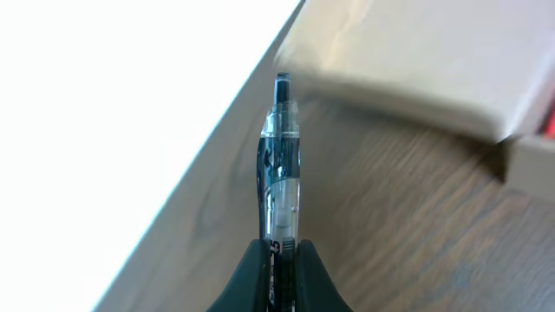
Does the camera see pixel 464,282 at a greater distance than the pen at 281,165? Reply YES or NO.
YES

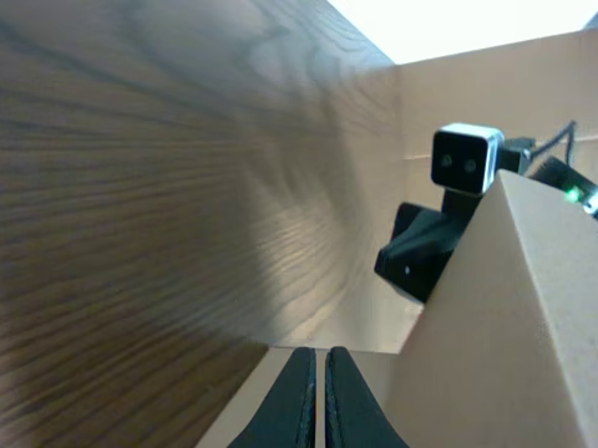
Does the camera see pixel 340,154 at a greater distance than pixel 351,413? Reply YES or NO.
YES

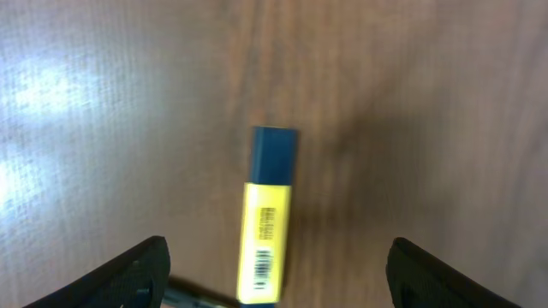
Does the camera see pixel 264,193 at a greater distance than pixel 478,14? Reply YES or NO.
NO

